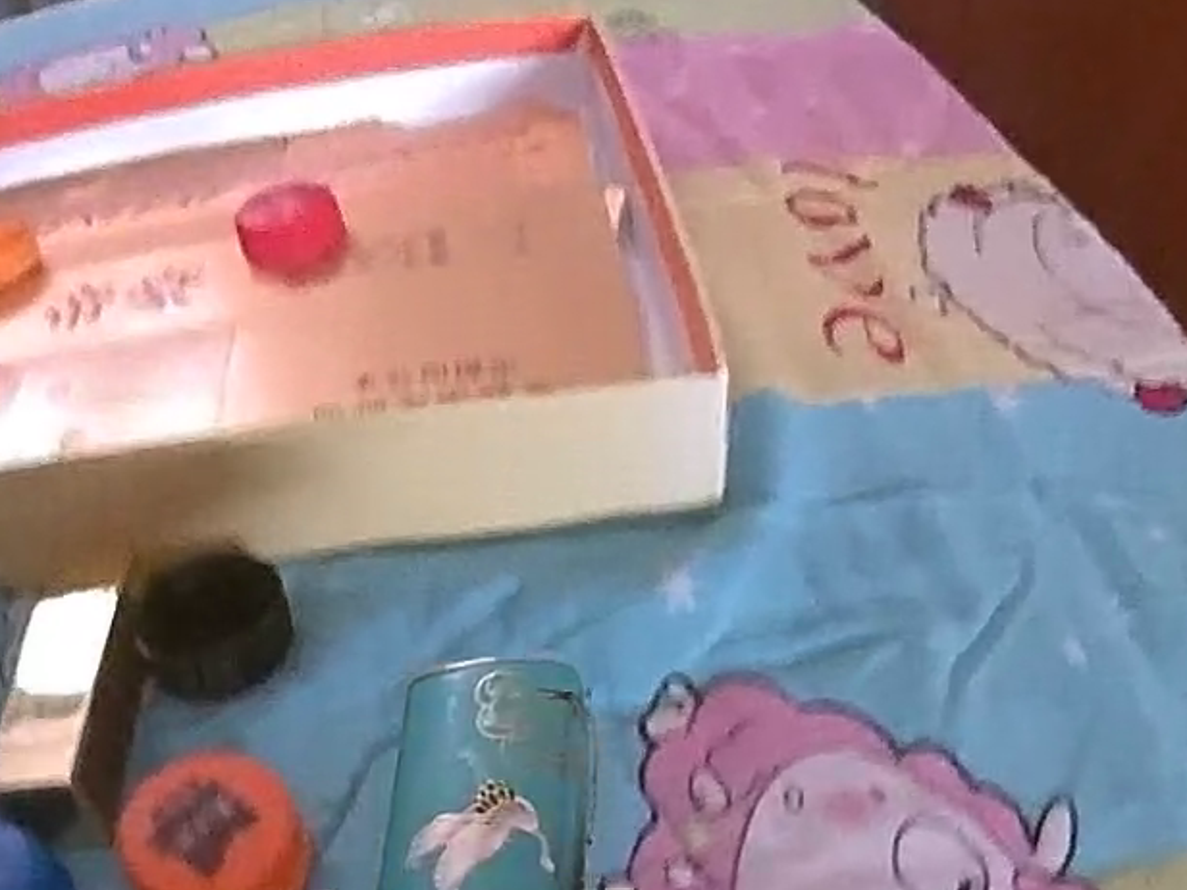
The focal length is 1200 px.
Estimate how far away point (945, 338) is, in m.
0.273
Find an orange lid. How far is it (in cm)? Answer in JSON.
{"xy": [211, 835], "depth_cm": 18.1}
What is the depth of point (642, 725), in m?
0.201
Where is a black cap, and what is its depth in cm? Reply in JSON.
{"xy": [211, 627], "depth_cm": 21.9}
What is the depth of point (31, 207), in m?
0.386
